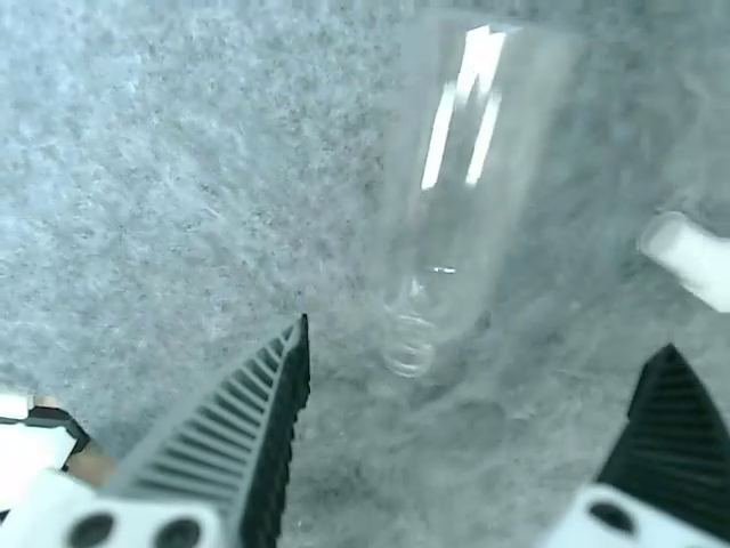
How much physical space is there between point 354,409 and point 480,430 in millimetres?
53

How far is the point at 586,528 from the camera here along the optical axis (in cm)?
6.8

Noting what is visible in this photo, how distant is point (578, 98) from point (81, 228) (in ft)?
0.584

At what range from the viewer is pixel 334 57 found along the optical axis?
0.524 feet

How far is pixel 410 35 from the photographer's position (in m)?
0.159

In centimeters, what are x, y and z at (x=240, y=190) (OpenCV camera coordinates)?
(-3.9, -2.7, 17.8)

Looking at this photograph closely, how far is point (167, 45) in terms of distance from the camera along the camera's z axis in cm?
15.9

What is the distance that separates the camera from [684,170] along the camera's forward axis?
173 mm

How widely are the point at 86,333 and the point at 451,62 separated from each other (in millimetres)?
174

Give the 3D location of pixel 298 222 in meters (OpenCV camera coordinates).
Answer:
(-0.020, -0.017, 0.184)

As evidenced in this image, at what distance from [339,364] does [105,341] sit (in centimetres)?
9.7

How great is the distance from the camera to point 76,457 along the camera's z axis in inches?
9.28

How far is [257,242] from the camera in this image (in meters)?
0.188

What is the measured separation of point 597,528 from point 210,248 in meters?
0.154

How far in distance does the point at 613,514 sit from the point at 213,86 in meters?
0.152

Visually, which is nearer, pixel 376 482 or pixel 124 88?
pixel 124 88

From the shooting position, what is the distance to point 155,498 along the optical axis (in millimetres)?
78

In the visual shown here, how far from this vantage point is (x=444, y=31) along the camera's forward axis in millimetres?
159

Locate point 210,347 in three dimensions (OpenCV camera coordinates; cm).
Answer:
(-5.9, 3.2, 21.2)

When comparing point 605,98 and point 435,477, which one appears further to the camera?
point 435,477
